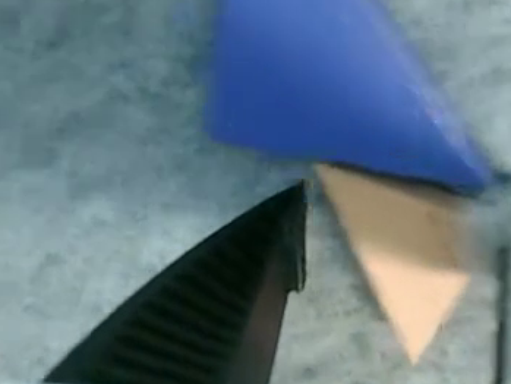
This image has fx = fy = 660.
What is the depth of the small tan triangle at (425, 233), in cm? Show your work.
Actual size ≈ 2.1 cm
Edges: (361, 266), (463, 215)
Apparent size = √((463 − 361)² + (266 − 215)²) = 114 px
Distance = focal length × actual size / apparent size = 660 × 2.1 / 114 = 12.2 cm
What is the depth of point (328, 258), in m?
0.126
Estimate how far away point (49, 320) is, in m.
0.135
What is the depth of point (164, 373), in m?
0.086
